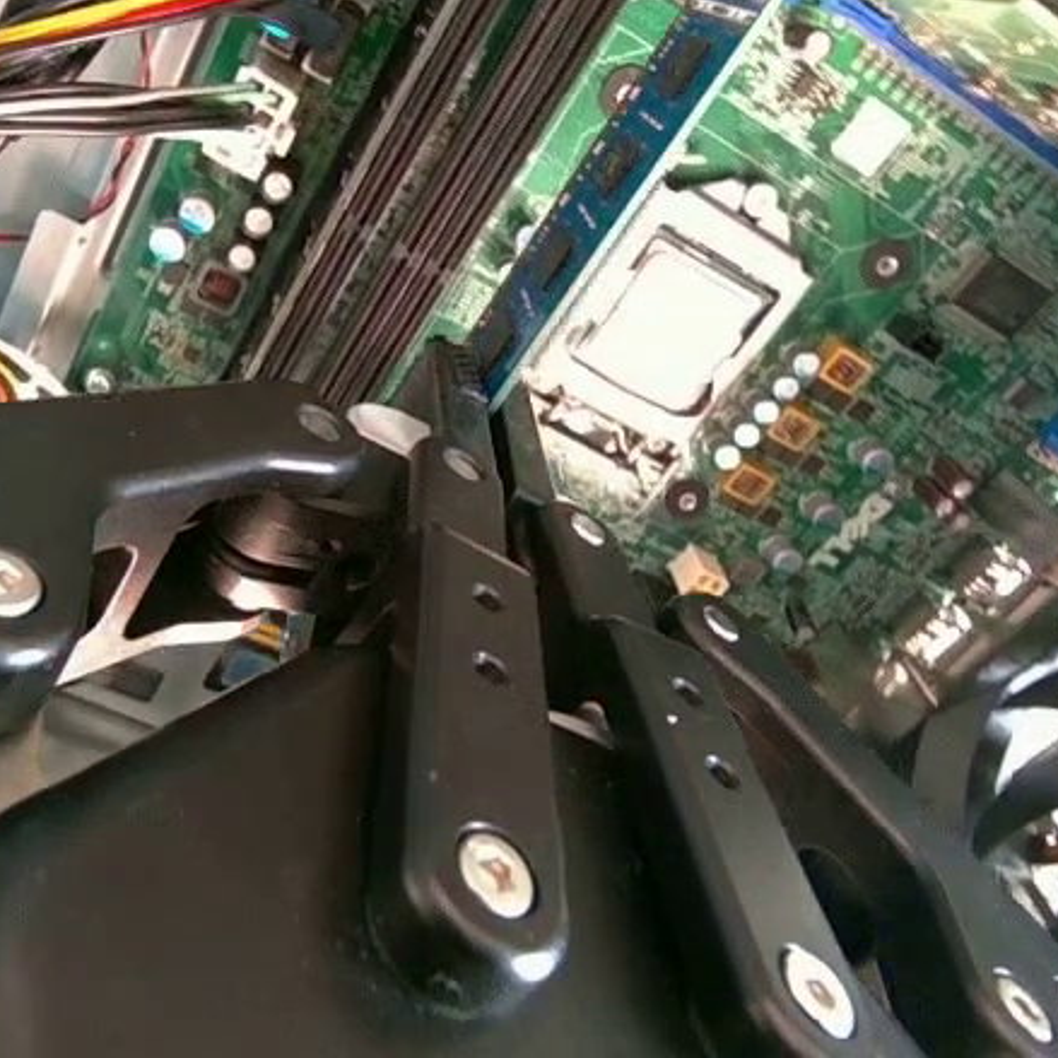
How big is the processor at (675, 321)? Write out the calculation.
Actual size ≈ 3.6 cm
Edge pixels: (629, 391), (715, 261)
Size in pixels = √((715 − 629)² + (391 − 261)²) = 156 px
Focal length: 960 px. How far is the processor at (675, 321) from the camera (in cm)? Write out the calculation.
Distance = focal length × actual size / size in pixels = 960 × 3.6 / 156 = 22.2 cm
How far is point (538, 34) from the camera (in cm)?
19.2
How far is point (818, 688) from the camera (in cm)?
27.4
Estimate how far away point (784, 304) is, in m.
0.220
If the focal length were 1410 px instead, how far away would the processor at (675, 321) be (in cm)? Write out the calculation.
Distance = focal length × actual size / size in pixels = 1410 × 3.6 / 156 = 32.5 cm
